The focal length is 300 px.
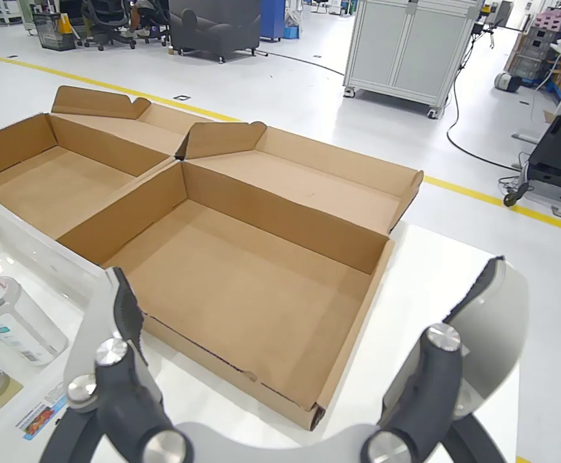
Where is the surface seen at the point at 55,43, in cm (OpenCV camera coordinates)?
(-258.9, -216.6, 343.3)

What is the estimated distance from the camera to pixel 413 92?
94.05 inches

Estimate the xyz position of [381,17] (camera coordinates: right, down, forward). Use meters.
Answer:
(0.723, -1.551, 2.162)

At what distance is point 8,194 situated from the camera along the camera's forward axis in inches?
18.67

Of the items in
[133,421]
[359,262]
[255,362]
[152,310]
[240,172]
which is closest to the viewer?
[133,421]

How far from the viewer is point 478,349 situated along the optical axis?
0.082 meters

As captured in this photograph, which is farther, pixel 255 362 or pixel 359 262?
pixel 359 262

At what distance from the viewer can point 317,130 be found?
6.961ft

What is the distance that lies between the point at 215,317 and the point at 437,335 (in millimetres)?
287

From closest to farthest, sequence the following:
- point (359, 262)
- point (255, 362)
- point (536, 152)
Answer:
point (255, 362) < point (359, 262) < point (536, 152)

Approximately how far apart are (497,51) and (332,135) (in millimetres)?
4484

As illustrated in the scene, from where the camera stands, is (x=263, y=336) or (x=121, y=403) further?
(x=263, y=336)

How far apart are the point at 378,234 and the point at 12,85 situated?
339.7cm

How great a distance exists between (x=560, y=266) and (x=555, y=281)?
130mm

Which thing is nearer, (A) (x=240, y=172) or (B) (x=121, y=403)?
(B) (x=121, y=403)

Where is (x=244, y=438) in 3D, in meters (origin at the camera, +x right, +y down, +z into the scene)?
(-0.032, 0.176, 0.245)

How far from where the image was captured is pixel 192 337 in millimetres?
313

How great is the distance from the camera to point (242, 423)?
0.835 ft

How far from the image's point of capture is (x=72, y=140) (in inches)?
22.08

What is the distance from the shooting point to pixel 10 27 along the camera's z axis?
4332 mm

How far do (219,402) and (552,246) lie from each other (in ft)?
5.840

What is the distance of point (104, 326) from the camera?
92 mm

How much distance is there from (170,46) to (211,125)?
13.459 ft
